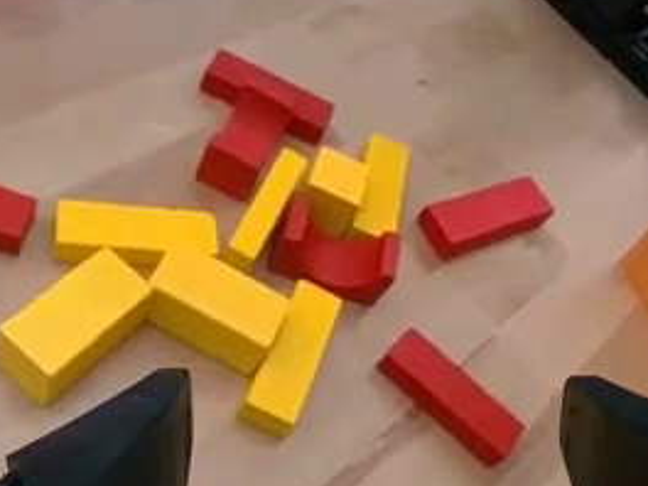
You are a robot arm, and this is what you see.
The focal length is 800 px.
To nest the yellow block seen at (84,315) onto the red block seen at (418,366), which horizontal direction must the yellow block seen at (84,315) move as the camera sees it: right or left? Format: JSON
Answer: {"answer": "right"}
If image x increased to the left instead, would the x of the red block seen at (418,366) minus the x of the yellow block seen at (84,315) be positive or negative? Format: JSON
Answer: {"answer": "negative"}
